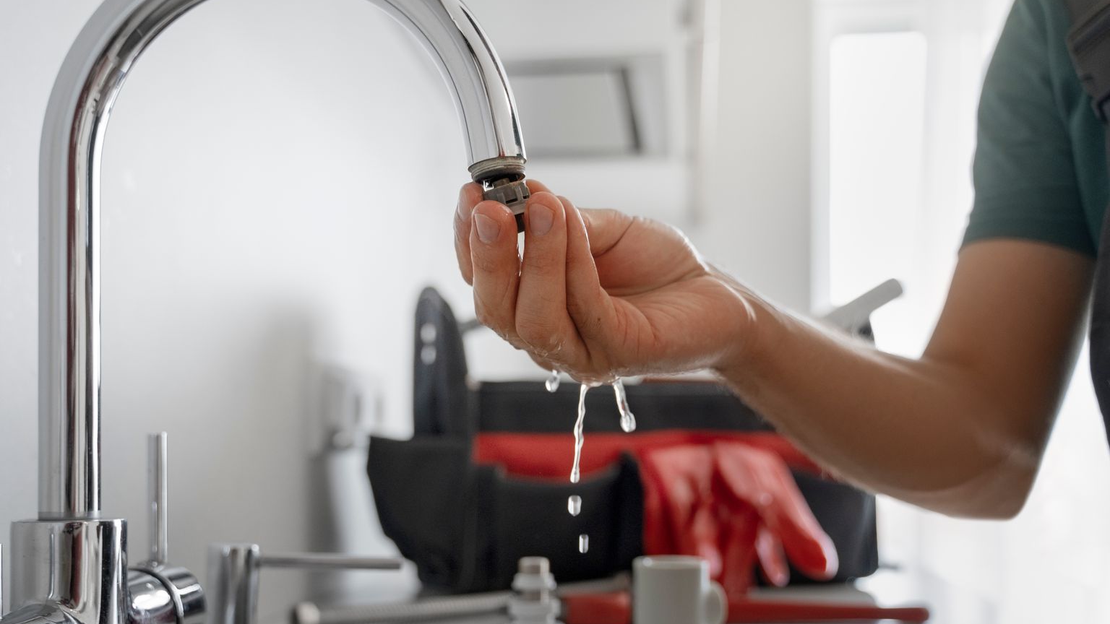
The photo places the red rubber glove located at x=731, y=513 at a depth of 123.9 cm.
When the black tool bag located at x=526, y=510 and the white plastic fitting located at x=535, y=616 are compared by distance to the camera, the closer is the white plastic fitting.
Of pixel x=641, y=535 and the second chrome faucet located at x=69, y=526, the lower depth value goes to the second chrome faucet located at x=69, y=526.
